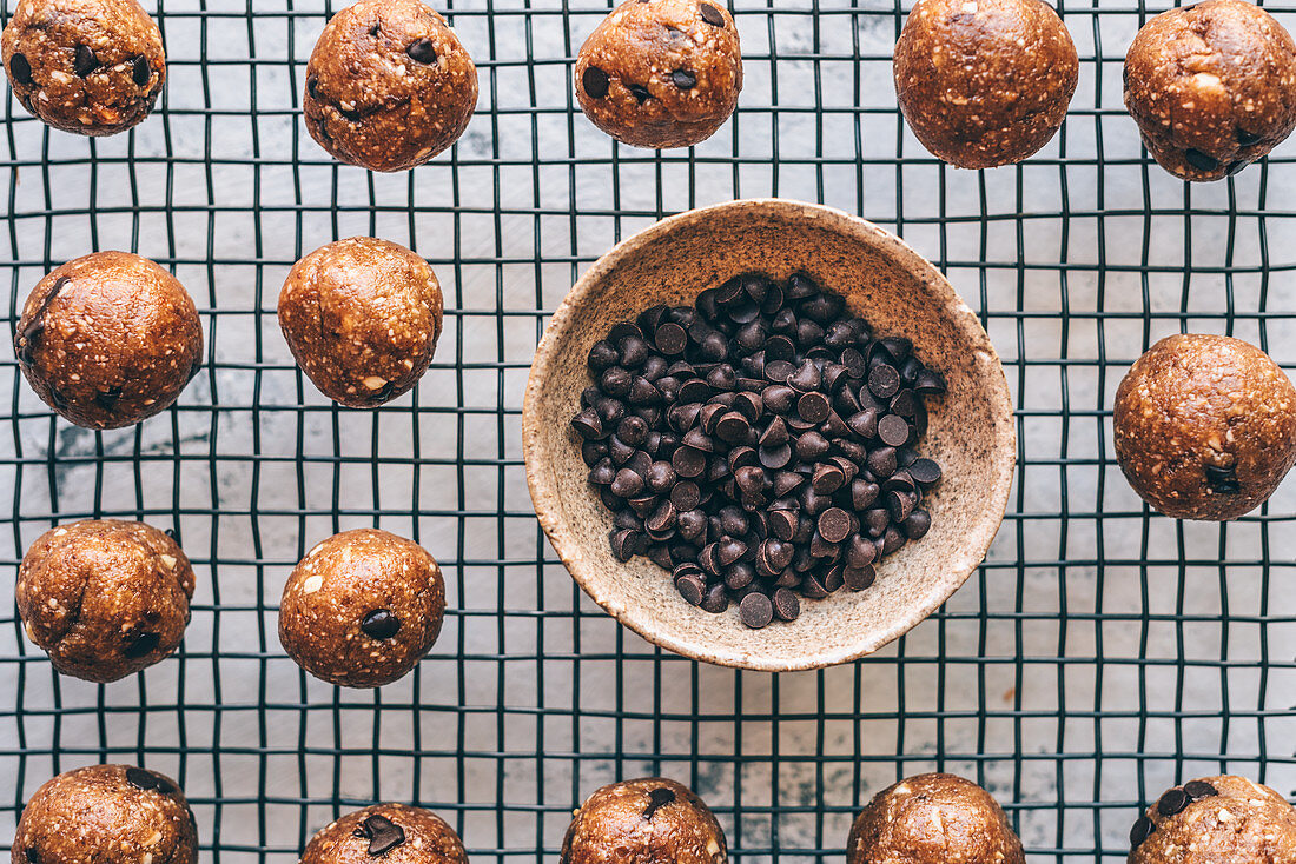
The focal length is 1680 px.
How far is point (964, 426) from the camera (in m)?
0.36
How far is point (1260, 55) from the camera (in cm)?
33.8
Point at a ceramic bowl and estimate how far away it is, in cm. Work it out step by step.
Pixel: (868, 297)
Edges: (539, 351), (1005, 499)
Size in pixels = sqrt((1005 - 539)^2 + (499 - 351)^2) = 489 px
Physical size: about 10.4 cm
Distance from the camera = focal length * physical size / size in pixels = 1680 * 10.4 / 489 = 35.7 cm
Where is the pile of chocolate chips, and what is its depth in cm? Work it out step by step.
Pixel: (759, 445)
Edges: (584, 392), (921, 493)
Size in pixels = sqrt((921 - 584)^2 + (493 - 392)^2) = 352 px
Physical size: about 7.6 cm
Distance from the camera = focal length * physical size / size in pixels = 1680 * 7.6 / 352 = 36.3 cm
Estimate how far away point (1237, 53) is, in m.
0.34
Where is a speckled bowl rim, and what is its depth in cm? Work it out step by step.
Pixel: (954, 314)
Edges: (522, 439), (1012, 436)
Size in pixels = sqrt((1012 - 522)^2 + (439 - 436)^2) = 490 px
Physical size: about 10.1 cm
Distance from the camera = focal length * physical size / size in pixels = 1680 * 10.1 / 490 = 34.6 cm
